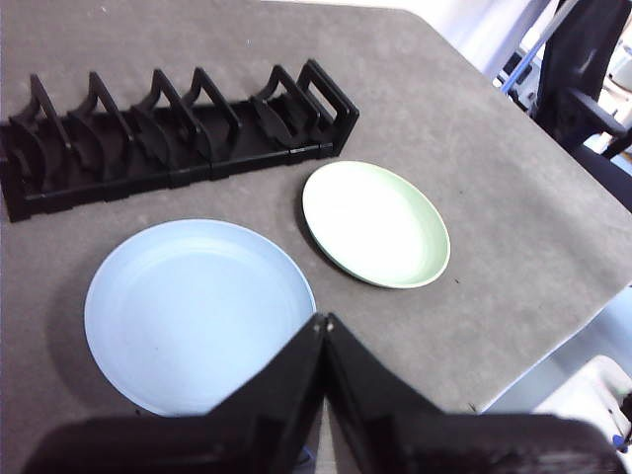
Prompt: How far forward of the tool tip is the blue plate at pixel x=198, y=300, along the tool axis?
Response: 257mm.

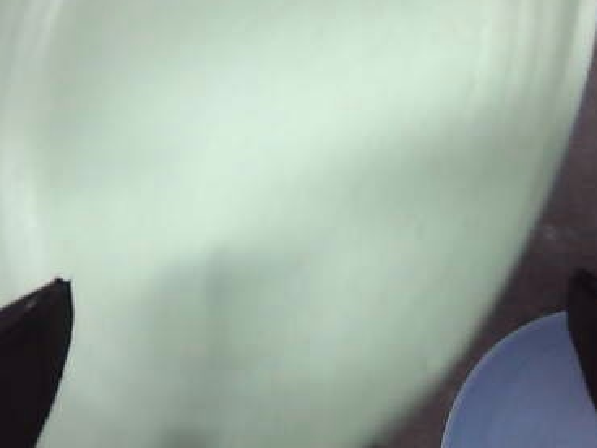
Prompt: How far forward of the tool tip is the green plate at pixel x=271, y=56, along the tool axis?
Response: 99mm.

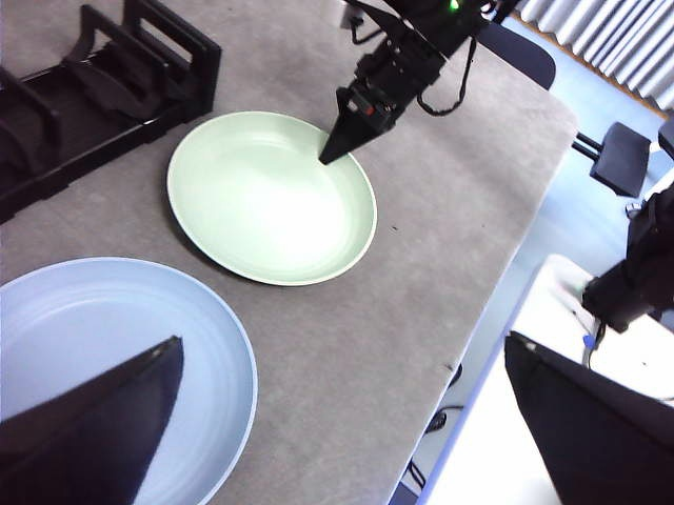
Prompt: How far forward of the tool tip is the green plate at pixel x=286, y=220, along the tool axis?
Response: 339mm.

